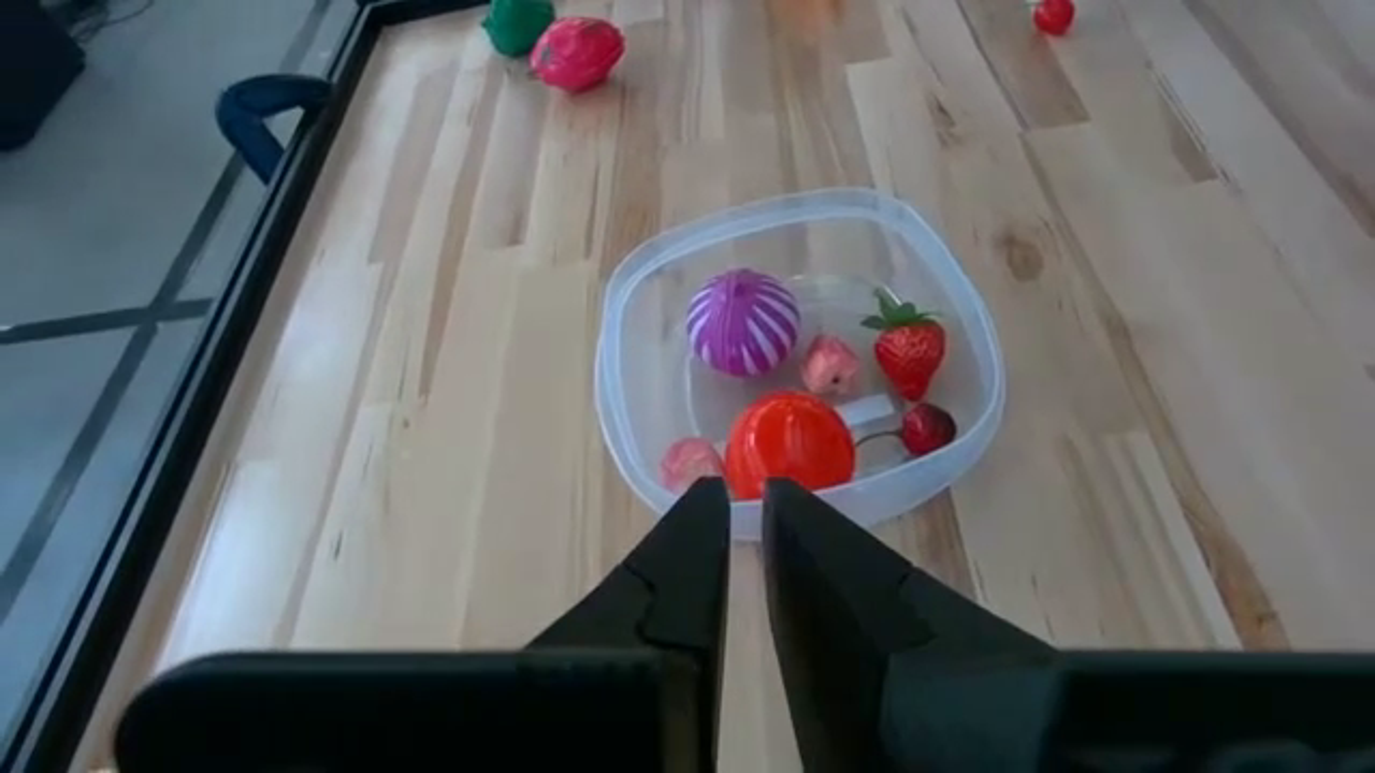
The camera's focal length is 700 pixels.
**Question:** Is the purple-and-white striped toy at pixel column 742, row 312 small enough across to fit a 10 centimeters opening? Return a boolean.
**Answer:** true

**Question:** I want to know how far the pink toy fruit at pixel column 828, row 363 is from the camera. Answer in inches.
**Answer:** 13.0 inches from the camera.

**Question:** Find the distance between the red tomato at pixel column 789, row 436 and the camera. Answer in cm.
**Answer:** Looks like 29.2 centimeters.

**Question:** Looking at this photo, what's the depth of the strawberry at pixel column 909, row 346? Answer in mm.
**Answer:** The camera is 320 millimeters from the strawberry at pixel column 909, row 346.

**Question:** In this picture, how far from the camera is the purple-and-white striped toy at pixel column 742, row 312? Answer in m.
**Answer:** Maybe 0.334 meters.

